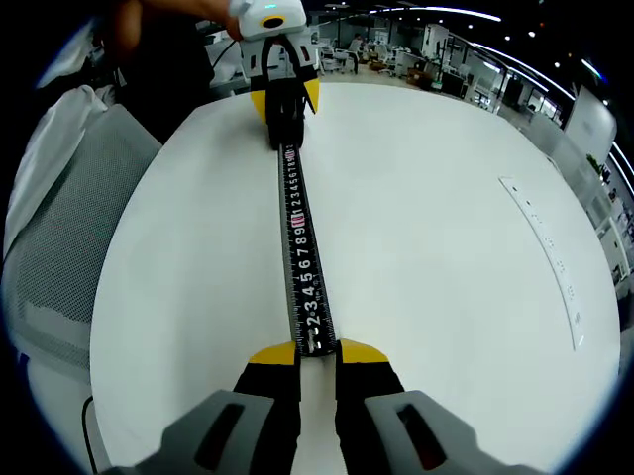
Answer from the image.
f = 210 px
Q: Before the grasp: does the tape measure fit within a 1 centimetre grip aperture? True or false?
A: false
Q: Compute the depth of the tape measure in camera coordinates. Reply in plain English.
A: Depth: 12.5 centimetres.
